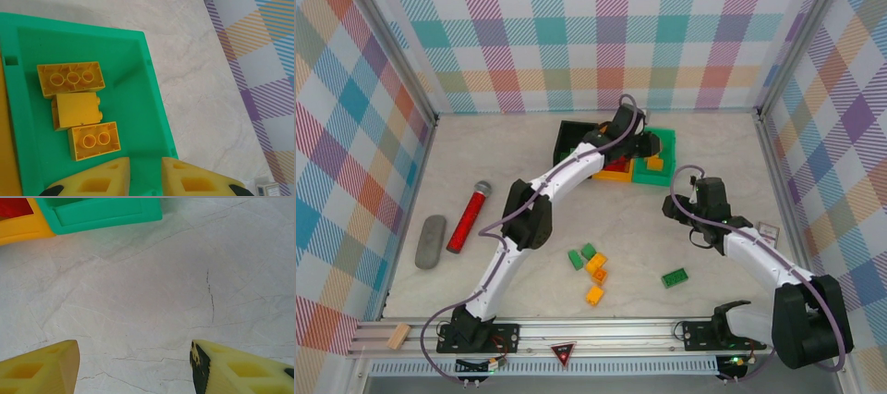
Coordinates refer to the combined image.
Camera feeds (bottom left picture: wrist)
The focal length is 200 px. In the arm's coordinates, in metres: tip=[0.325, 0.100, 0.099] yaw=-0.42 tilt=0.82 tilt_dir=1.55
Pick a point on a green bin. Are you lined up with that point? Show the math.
Green bin: pixel (109, 208)
Where the gripper would land if lowered vertically: (173, 342)
Offset right in the image ≈ -0.042 m
Offset up in the image ≈ 0.118 m
Image right, in the arm's axes = (cos(yaw), sin(yaw)) = (cos(-0.42), sin(-0.42)) = (0.913, -0.408)
Image up, in the arm's axes = (-sin(yaw), cos(yaw)) = (0.408, 0.913)
Move = offset right × image right + offset up × image up = -0.042 × (0.913, -0.408) + 0.118 × (0.408, 0.913) = (0.010, 0.125) m
New position = tip + move = (0.325, 0.100) + (0.010, 0.125) = (0.335, 0.225) m
Distance to move = √(0.010² + 0.125²) = 0.125 m
Lined up (within 0.02 m)? 0.125 ≥ 0.02, so no
